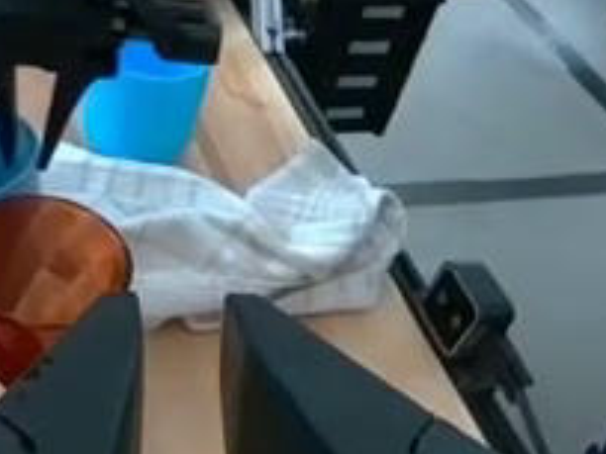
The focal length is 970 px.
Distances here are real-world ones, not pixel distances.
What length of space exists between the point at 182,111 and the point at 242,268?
0.12 metres

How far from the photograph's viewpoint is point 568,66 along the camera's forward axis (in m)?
2.75

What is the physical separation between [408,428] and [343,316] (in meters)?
0.56

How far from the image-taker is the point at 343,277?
630mm

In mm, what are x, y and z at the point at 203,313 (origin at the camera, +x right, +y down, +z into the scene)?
(-61, 52, 582)

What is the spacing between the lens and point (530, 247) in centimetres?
211.6

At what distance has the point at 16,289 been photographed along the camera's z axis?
480 mm

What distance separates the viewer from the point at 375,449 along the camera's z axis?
7.2 cm

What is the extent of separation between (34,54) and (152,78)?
19.9 cm

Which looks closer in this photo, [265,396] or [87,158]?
[265,396]

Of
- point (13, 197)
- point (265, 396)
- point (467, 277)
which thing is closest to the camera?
point (265, 396)

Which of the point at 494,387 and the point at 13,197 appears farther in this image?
the point at 494,387

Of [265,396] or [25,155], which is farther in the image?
[25,155]

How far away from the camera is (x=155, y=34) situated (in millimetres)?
428

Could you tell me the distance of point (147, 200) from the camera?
609mm

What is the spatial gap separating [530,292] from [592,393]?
0.24 meters

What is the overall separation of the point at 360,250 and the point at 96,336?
539mm

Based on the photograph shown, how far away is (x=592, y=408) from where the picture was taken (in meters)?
1.83

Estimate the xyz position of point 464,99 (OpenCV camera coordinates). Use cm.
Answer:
(38.5, -31.9, 249.0)

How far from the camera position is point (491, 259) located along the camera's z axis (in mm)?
2058

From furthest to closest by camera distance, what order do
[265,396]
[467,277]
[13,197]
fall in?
[467,277]
[13,197]
[265,396]

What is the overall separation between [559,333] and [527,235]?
0.884ft

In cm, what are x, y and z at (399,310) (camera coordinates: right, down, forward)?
(5.9, 5.4, 65.8)
